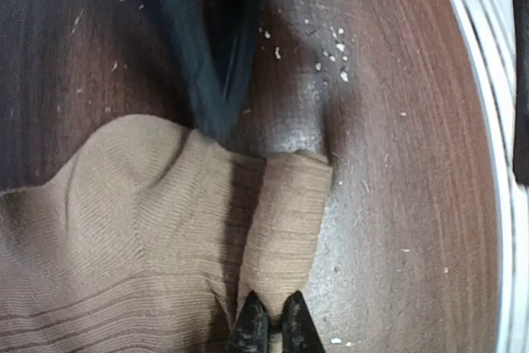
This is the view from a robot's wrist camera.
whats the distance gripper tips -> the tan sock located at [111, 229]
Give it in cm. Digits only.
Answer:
6.1
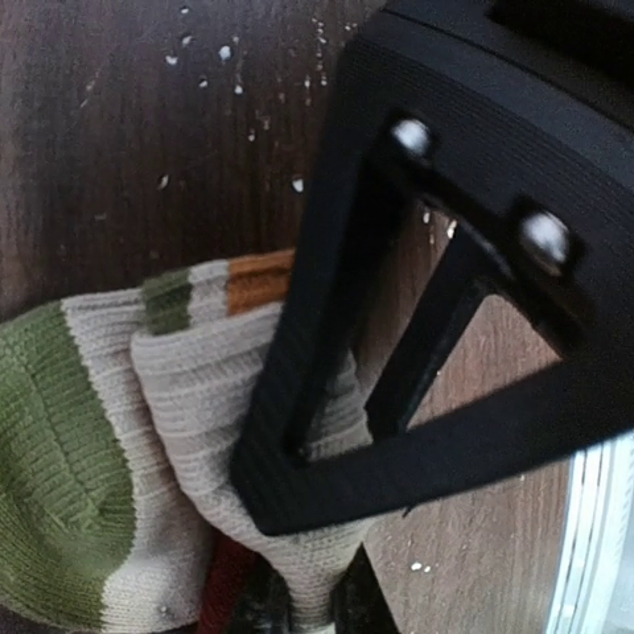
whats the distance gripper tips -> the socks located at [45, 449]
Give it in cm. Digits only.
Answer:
6.2
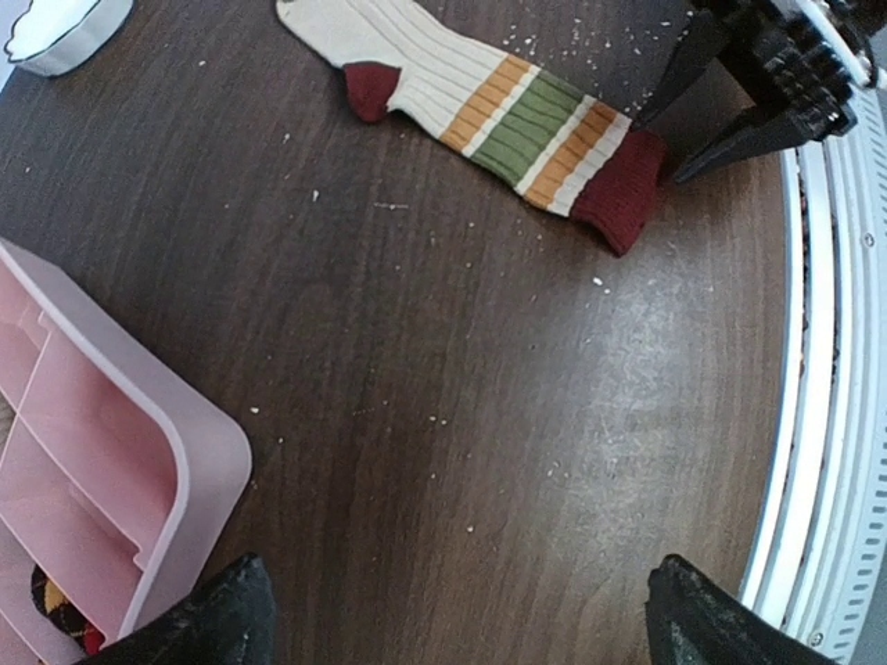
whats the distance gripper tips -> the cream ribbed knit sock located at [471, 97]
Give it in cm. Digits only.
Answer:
25.3
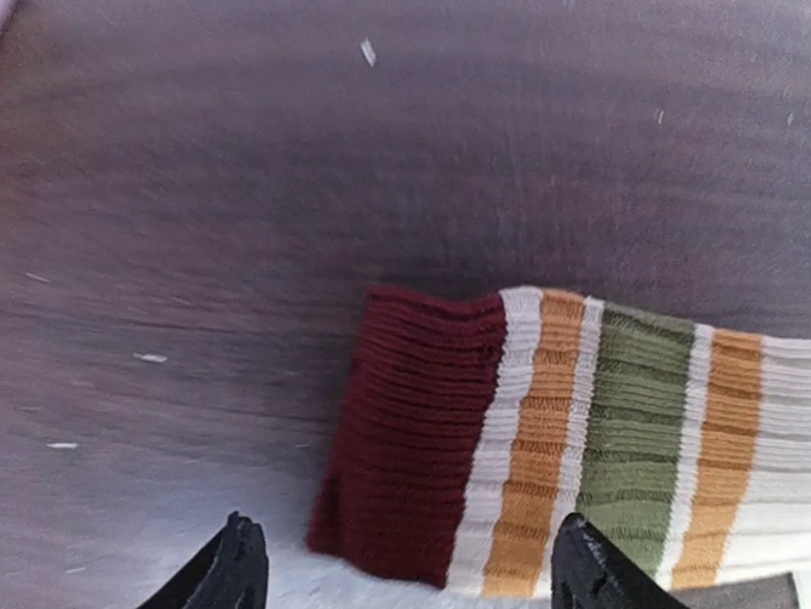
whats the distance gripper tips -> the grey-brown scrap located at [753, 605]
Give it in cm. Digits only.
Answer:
14.2
